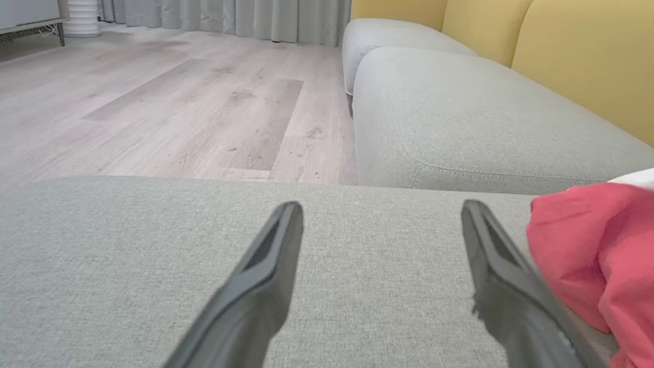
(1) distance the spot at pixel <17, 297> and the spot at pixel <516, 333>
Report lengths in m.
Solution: About 0.304 m apart.
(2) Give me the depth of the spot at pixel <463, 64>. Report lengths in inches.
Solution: The spot at pixel <463, 64> sits about 49.0 in away.
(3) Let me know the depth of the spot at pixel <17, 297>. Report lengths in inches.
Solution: I'd estimate 10.7 in.
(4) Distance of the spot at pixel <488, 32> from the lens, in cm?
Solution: 179.1 cm from the camera.
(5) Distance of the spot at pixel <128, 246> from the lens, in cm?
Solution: 32.3 cm from the camera.
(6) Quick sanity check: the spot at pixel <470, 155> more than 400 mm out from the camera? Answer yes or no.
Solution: Yes
